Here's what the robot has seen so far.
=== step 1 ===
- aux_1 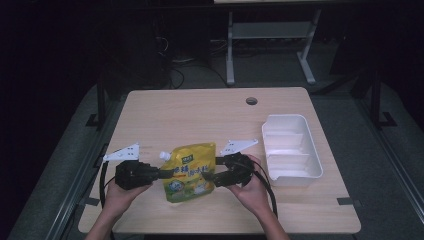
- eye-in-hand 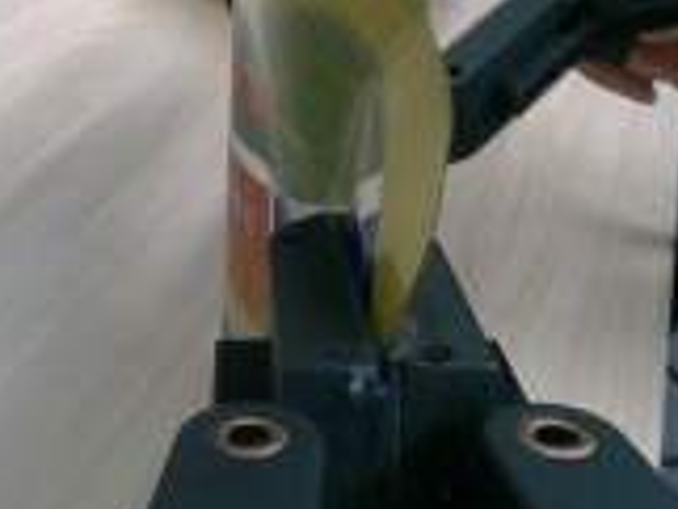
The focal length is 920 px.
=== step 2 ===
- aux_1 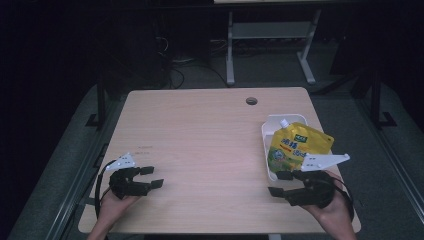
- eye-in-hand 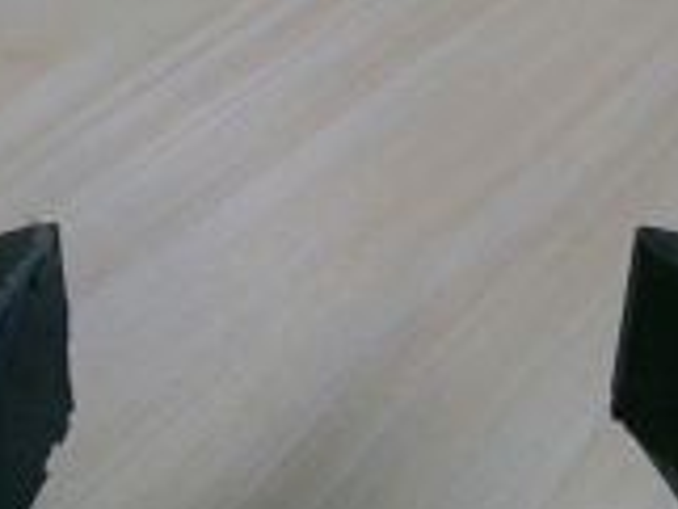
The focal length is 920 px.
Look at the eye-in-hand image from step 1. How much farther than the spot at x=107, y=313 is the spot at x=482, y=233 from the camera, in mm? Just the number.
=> 93
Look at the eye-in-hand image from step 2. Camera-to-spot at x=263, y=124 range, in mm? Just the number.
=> 200
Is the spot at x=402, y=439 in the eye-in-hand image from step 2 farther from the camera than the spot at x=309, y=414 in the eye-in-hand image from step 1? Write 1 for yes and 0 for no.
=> 1
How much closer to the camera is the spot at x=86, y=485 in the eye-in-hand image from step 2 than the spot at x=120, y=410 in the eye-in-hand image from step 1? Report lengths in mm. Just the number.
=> 101
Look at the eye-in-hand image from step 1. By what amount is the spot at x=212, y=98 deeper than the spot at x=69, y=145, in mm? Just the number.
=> 48
